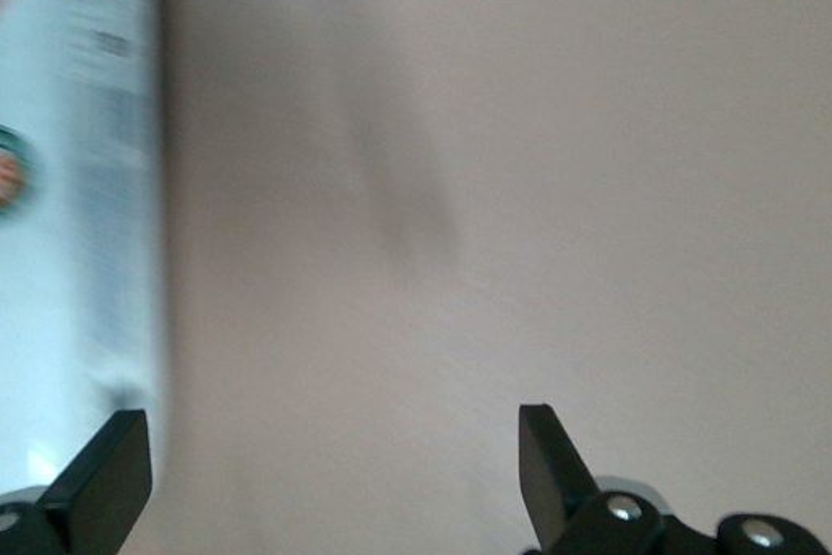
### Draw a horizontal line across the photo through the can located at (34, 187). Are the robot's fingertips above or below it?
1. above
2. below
2. below

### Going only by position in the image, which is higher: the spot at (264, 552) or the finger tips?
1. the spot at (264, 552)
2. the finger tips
2. the finger tips

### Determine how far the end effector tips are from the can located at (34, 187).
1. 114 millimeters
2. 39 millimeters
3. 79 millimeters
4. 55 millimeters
1. 114 millimeters

